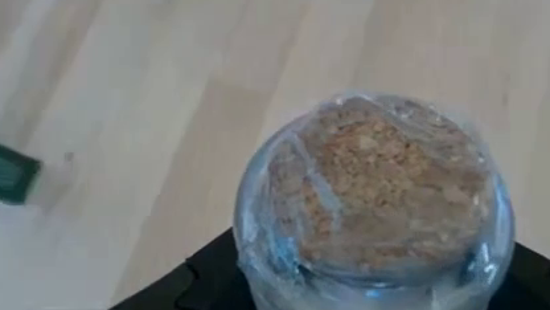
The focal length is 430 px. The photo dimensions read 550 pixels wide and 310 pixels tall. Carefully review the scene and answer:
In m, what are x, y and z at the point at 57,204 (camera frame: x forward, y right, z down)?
(0.288, -0.138, 0.032)

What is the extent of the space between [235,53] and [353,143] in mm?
258

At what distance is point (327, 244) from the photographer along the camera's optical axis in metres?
0.063

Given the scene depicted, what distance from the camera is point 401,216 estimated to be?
6.3cm

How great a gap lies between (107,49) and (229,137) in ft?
0.354

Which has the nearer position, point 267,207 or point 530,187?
point 267,207

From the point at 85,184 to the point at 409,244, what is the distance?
0.270m

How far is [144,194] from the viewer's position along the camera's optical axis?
0.947ft

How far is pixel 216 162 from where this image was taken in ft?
0.962

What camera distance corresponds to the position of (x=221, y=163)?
293 mm

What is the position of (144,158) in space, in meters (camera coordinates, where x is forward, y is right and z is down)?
(0.295, -0.086, 0.002)

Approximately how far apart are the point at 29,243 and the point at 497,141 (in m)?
0.318

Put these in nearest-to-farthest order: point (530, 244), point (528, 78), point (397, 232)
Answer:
point (397, 232) < point (530, 244) < point (528, 78)

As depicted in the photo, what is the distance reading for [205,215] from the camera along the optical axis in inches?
11.20

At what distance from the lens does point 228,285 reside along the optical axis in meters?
0.069

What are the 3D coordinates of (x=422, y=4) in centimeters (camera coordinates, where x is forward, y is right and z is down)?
(32.3, 11.4, -11.6)

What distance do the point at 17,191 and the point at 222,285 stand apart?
0.259 meters

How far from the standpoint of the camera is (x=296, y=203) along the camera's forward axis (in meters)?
0.067

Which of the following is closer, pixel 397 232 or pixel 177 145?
pixel 397 232

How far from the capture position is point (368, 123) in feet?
0.228

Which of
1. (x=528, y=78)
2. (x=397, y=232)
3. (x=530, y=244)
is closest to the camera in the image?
(x=397, y=232)

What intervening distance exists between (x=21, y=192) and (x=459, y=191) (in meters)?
0.288

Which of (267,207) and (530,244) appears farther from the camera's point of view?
(530,244)
